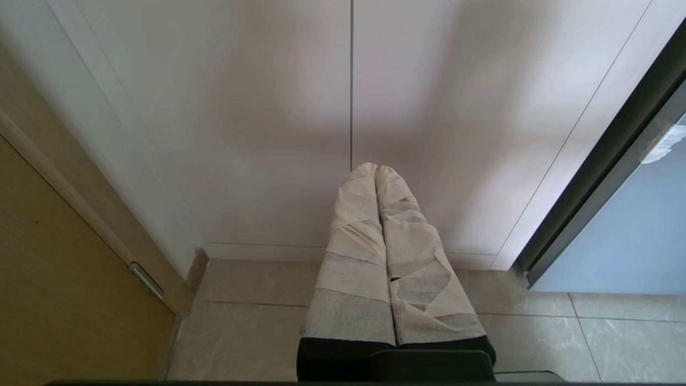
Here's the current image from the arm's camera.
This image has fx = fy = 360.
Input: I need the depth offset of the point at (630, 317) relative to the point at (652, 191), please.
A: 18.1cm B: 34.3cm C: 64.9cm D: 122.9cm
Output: B: 34.3cm
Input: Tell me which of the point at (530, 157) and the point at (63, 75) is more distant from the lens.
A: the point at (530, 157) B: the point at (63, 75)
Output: A: the point at (530, 157)
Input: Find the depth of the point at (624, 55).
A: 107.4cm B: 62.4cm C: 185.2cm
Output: B: 62.4cm
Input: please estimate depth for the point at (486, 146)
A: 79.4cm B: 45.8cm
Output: A: 79.4cm
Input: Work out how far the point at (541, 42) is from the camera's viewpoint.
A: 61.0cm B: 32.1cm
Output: A: 61.0cm
